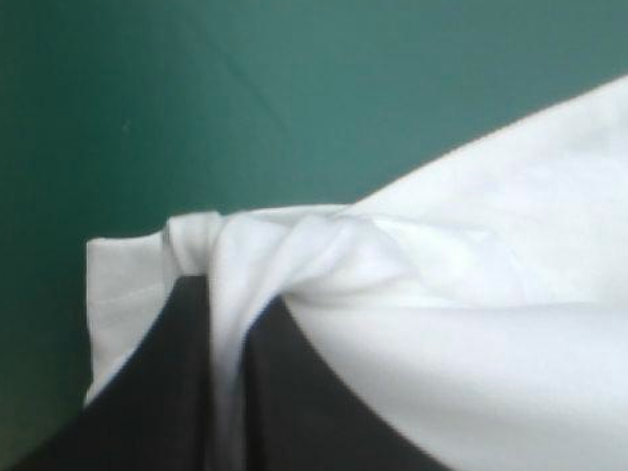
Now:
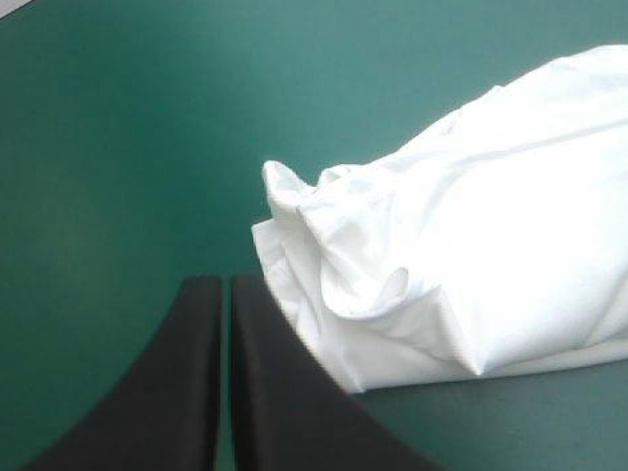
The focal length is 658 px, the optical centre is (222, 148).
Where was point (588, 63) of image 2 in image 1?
out of view
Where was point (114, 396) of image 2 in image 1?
on the gripper
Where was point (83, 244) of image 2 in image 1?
out of view
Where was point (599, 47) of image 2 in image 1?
out of view
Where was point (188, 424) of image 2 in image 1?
on the gripper
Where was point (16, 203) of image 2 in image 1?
out of view
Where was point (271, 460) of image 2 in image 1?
on the gripper
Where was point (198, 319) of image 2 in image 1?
on the gripper
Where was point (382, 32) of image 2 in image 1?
out of view
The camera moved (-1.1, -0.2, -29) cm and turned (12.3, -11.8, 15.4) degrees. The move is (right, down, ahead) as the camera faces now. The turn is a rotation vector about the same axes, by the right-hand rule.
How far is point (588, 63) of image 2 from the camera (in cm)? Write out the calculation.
In image 1: out of view, so can't triangulate
Depth ≈ 43.4 cm
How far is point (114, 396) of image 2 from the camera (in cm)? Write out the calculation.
In image 1: it moves with the camera, so can't triangulate
Depth ≈ 7.7 cm
